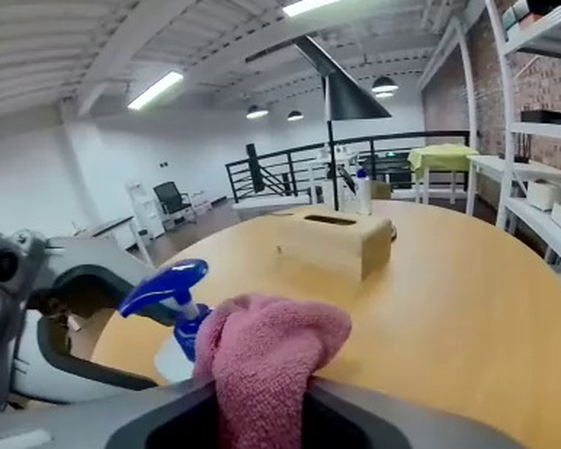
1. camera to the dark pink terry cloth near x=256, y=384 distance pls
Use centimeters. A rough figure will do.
About 7 centimeters from the camera.
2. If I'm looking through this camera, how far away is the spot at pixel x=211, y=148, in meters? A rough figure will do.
Depth: 5.38 meters.
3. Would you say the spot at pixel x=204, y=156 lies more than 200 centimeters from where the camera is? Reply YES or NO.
YES
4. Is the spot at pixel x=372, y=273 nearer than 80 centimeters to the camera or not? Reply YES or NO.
YES
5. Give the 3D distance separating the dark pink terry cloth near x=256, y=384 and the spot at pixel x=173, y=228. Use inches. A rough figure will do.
Roughly 182 inches in a straight line.
